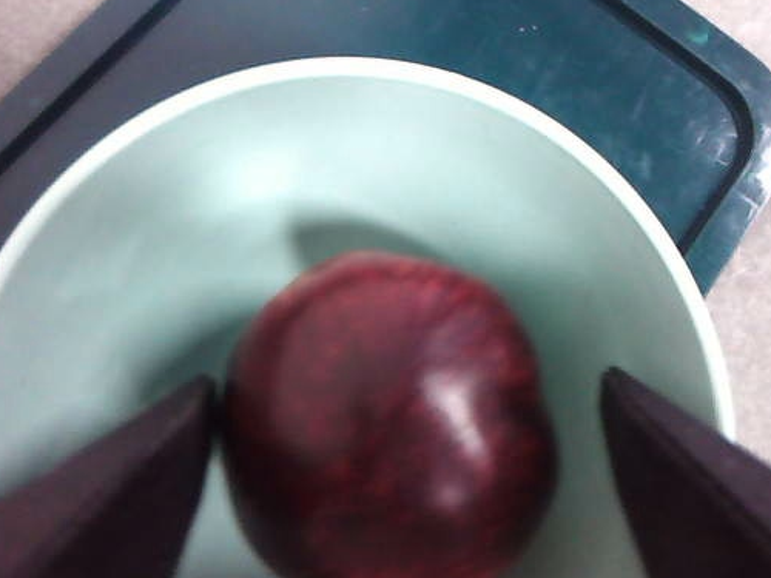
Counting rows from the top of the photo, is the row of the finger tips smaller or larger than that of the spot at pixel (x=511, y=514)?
smaller
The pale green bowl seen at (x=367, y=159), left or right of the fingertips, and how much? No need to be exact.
left: 1 centimetre
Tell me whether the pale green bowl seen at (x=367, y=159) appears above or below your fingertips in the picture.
above
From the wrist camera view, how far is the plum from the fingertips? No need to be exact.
approx. 2 centimetres
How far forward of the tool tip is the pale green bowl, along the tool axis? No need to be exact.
approx. 3 centimetres
